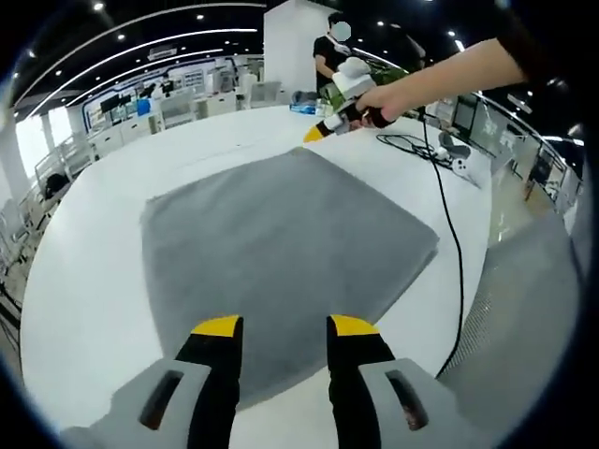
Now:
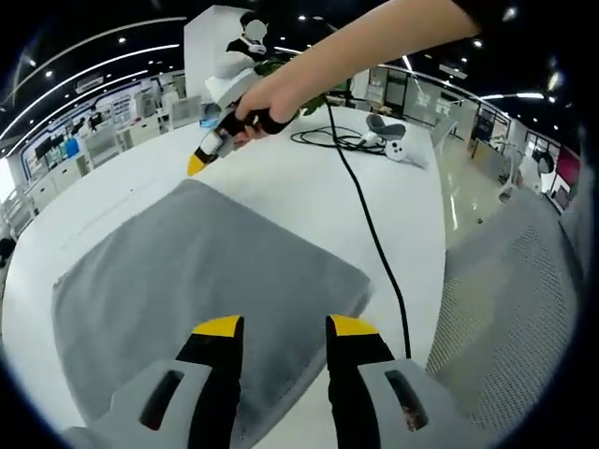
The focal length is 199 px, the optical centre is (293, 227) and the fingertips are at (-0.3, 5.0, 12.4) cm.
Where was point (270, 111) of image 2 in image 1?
[382, 111]
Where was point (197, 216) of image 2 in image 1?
[317, 174]
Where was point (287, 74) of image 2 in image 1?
[400, 88]
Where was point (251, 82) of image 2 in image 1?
[370, 86]
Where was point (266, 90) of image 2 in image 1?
[382, 95]
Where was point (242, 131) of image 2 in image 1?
[358, 119]
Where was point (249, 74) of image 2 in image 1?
[368, 79]
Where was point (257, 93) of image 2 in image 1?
[375, 95]
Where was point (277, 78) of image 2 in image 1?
[392, 89]
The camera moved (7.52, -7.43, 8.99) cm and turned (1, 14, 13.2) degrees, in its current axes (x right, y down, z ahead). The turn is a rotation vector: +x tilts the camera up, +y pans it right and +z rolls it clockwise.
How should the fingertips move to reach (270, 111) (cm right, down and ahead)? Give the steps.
Same point in image 1: (382, 111)
Lens distortion: too large to triangulate
Depth by eye ≈ 21.1 cm
Right of the camera ≈ -2.7 cm
Down from the camera ≈ -14.0 cm
Offset = (right, down, depth) − fingertips = (-2.7, -14.0, 21.1) − (-0.3, 5.0, 12.4) = (-2.4, -19.0, 8.7) cm
Between the fingers? no
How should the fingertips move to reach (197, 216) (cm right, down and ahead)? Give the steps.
Same point in image 1: (317, 174)
Lens distortion: too large to triangulate
Depth by eye ≈ 27.7 cm
Right of the camera ≈ -14.4 cm
Down from the camera ≈ -1.7 cm
Offset = (right, down, depth) − fingertips = (-14.4, -1.7, 27.7) − (-0.3, 5.0, 12.4) = (-14.1, -6.7, 15.3) cm
Between the fingers? no
